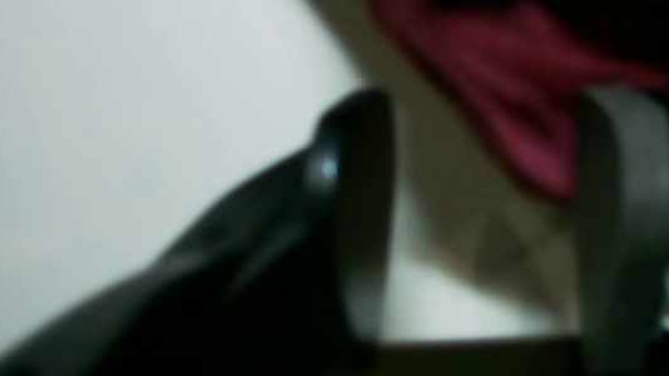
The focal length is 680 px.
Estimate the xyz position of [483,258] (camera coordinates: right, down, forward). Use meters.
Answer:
(0.034, 0.016, 0.151)

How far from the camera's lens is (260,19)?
0.150 m

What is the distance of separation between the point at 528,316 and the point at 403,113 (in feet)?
0.180

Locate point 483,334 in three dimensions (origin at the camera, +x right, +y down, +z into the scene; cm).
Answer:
(3.5, 3.4, 15.4)

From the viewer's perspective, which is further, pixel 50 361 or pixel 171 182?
pixel 171 182

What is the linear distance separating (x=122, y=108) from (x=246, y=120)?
0.025 metres

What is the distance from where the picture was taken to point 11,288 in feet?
0.535

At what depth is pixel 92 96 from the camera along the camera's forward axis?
156 millimetres

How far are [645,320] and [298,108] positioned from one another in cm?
9.0

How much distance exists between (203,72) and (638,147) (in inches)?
3.87

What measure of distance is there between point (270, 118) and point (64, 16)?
46 mm

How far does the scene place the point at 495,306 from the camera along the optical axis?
152 millimetres

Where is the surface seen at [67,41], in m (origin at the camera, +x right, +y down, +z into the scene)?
(-0.053, -0.030, 0.156)

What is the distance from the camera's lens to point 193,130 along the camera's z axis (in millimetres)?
154

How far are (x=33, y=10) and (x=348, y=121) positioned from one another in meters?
0.091

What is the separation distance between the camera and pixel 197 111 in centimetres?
15.4

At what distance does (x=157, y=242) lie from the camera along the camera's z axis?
0.158m

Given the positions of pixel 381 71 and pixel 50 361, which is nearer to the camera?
pixel 50 361

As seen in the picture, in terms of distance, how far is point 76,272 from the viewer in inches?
6.33

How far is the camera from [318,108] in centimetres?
15.1
